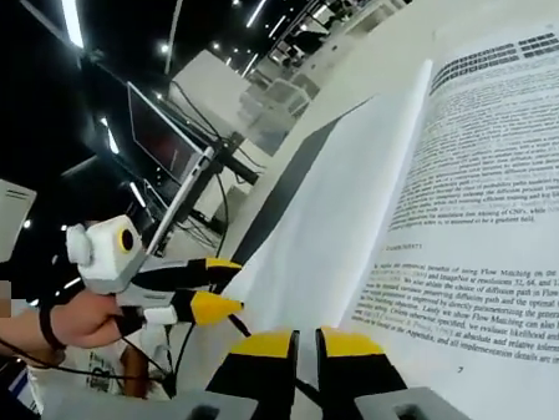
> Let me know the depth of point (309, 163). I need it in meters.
Roughly 0.367m.
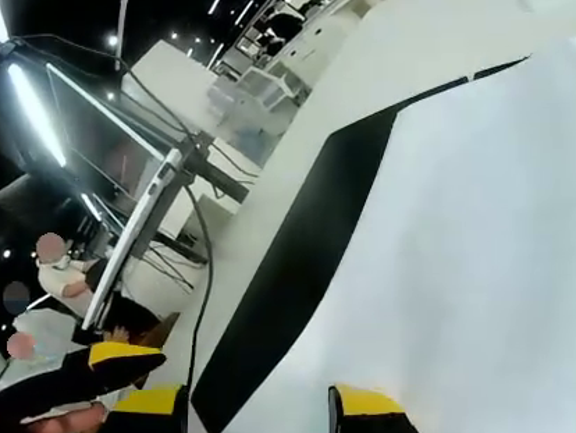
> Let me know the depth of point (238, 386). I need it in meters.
Roughly 0.181m.
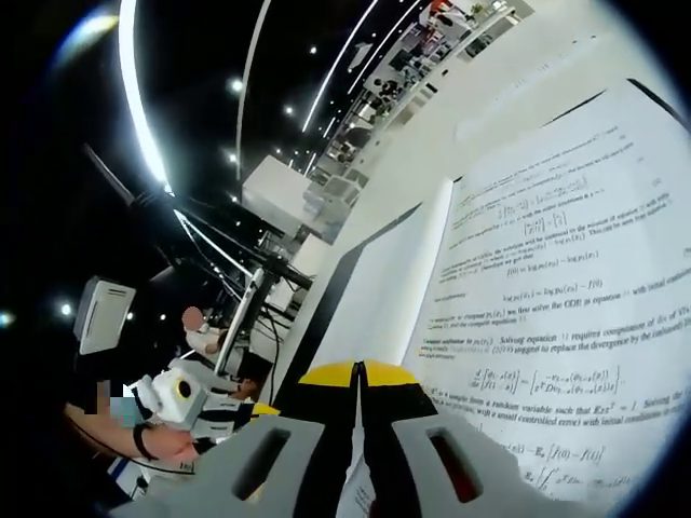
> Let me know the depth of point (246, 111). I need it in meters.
Roughly 2.902m.
